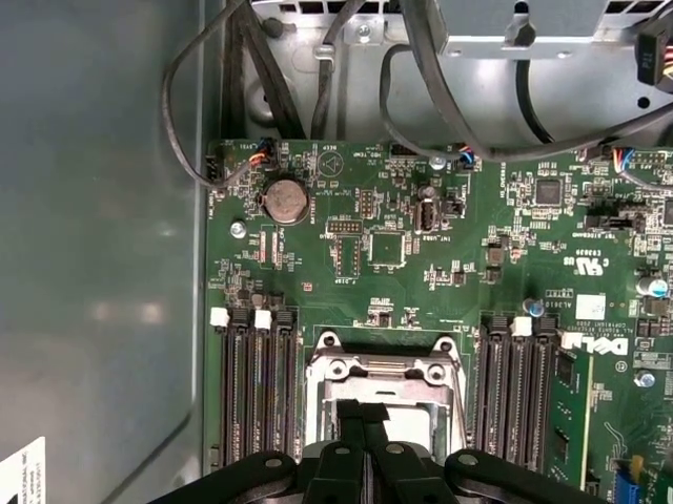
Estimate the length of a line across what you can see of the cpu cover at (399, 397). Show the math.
Real size: about 7.5 cm
Endpoints: (305, 393), (462, 401)
Size in the image = sqrt((462 - 305)^2 + (401 - 393)^2) = 157 px
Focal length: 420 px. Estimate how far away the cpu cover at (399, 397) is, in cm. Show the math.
Depth = focal length * real size / size in the image = 420 * 7.5 / 157 = 20.1 cm
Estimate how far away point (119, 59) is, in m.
0.134
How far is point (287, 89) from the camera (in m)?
0.209
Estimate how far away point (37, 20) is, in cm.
10.0
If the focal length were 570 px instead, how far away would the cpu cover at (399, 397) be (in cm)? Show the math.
Depth = focal length * real size / size in the image = 570 * 7.5 / 157 = 27.2 cm
